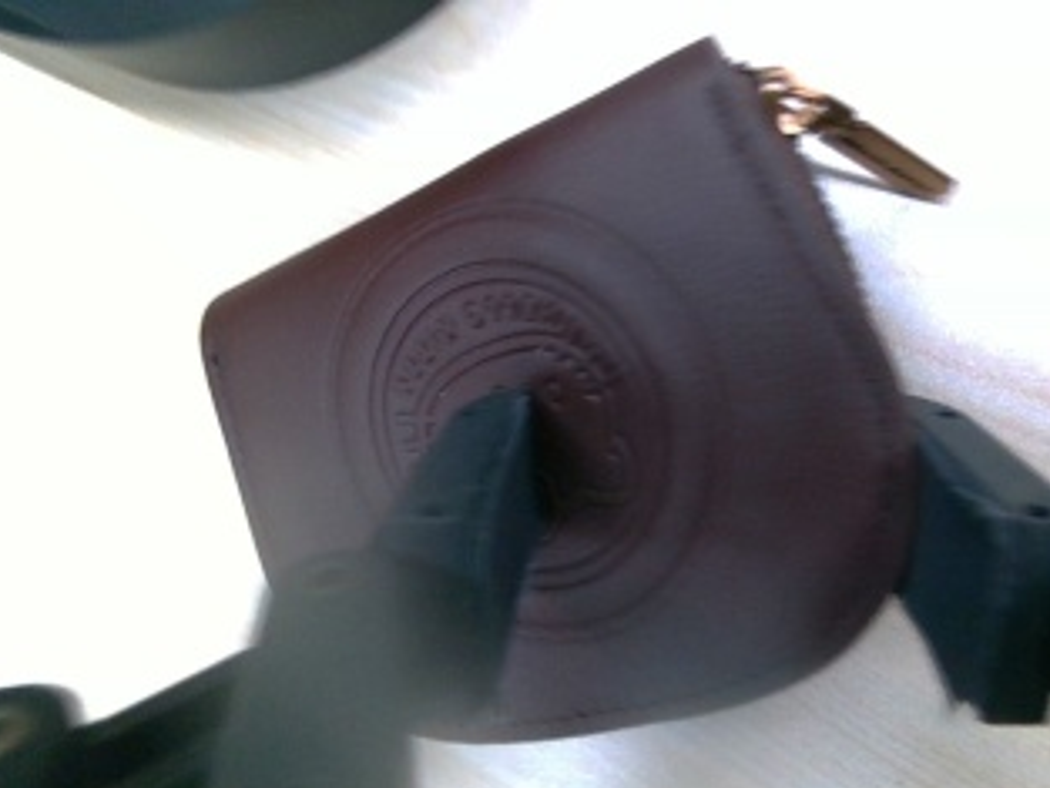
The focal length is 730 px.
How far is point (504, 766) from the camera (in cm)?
15.0
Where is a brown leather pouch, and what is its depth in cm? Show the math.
Location: (615, 276)
Edge pixels: (500, 149), (664, 716)
Size in the image = sqrt((664 - 500)^2 + (716 - 149)^2) = 590 px
Real size ≈ 8.7 cm
Depth = focal length * real size / size in the image = 730 * 8.7 / 590 = 10.8 cm
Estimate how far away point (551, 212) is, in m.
0.101
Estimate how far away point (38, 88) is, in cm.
14.7
